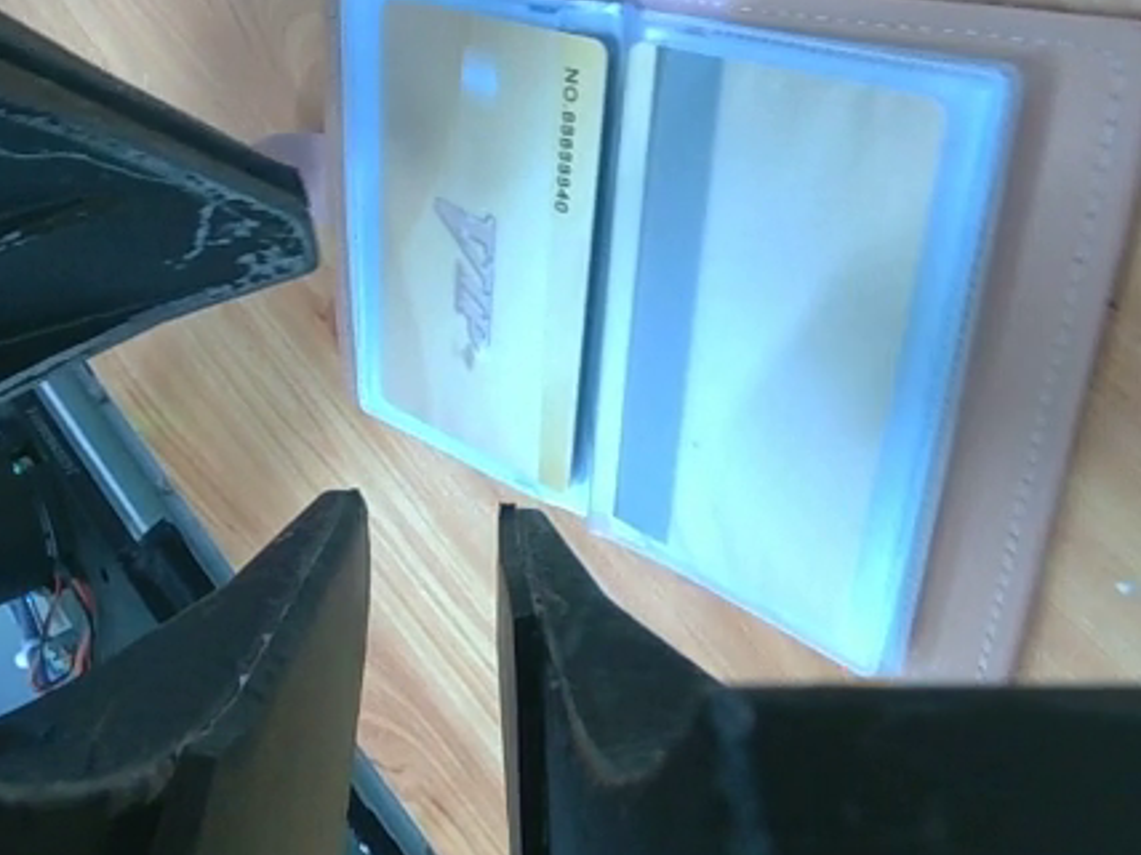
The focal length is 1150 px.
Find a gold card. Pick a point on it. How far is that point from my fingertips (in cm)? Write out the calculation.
Where the fingertips would meet: pixel (427, 521), depth ≈ 14.9 cm
Gold card: pixel (497, 83), depth ≈ 20.3 cm
Ahead = object depth - fingertip depth = 20.3 - 14.9 = 5.4 cm
Right of the fingertips ≈ 1.0 cm
Down from the fingertips ≈ -7.1 cm
Straight-line distance = √(ahead² + right² + down²) = √(5.4² + 1.0² + (-7.1)²) = 9.0 cm
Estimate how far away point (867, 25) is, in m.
0.16
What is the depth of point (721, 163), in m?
0.17
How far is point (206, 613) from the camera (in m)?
0.10
